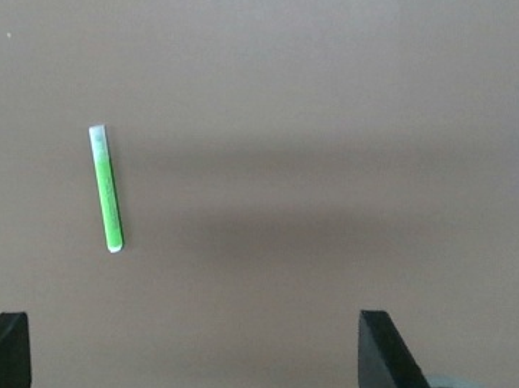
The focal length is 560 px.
**alignment move for the green pen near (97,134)? Tell me briefly.**
Correction is 5 inches to the left and 0 inches up.

